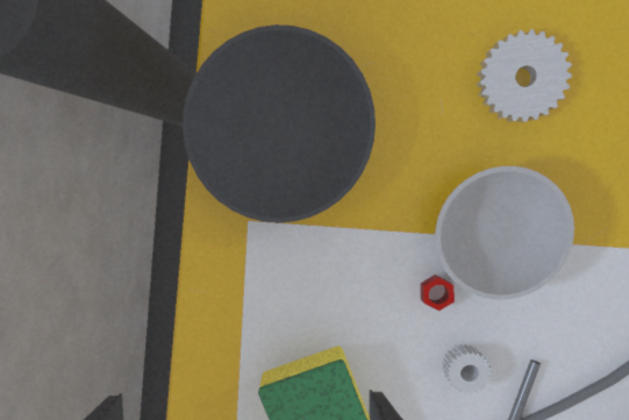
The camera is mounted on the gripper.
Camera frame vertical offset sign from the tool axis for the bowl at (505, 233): up
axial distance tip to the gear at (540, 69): 188mm
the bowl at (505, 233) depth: 317mm
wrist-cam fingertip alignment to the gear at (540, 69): right 163mm / up 120mm
